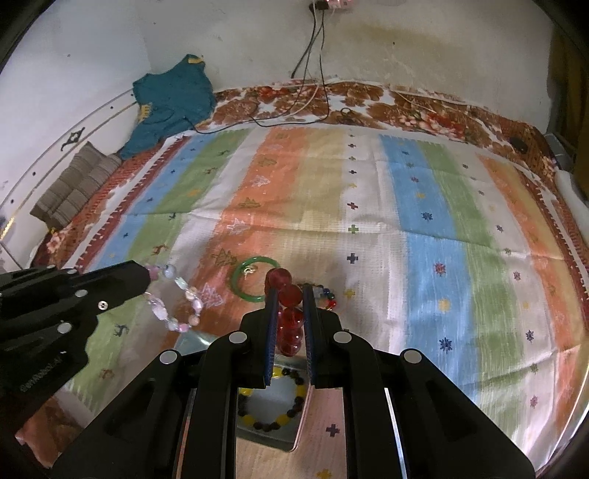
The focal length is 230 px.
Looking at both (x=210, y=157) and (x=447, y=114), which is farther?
(x=447, y=114)

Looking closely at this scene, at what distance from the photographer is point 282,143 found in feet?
1.810

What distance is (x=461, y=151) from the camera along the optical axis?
20.04 inches

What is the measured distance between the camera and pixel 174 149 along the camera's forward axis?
2.051 feet

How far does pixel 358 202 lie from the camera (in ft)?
1.271

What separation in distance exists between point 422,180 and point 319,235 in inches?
11.04

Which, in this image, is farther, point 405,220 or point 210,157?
point 210,157

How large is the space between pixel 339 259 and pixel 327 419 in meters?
0.214

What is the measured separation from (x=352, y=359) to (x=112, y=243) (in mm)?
529

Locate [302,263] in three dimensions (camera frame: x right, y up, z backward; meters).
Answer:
(0.012, -0.032, -0.323)

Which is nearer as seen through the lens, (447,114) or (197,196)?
(197,196)

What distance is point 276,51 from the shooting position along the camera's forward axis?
71.2 cm

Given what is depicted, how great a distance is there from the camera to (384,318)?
253mm

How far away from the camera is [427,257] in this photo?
11.79 inches

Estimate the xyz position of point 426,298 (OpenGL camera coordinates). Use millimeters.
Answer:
(180, -78, -262)

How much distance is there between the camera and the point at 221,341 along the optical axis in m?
0.074

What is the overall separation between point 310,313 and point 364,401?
49 mm

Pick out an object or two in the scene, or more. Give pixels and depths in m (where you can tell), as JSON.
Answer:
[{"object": "red beads", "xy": [289, 313], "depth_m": 0.121}, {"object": "shiny metal tray", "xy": [265, 439]}]
